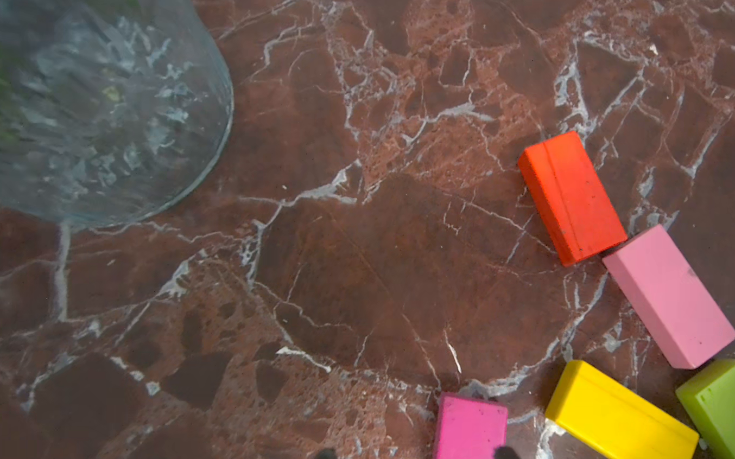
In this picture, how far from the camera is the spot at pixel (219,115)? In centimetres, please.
The camera is 20.2 cm from the spot at pixel (219,115).
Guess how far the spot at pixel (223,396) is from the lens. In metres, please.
0.175 m from the camera.
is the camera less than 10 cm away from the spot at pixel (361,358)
No.
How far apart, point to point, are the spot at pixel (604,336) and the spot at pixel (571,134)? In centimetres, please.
Estimated: 9.8 cm.
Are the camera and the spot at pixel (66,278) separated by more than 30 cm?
No.
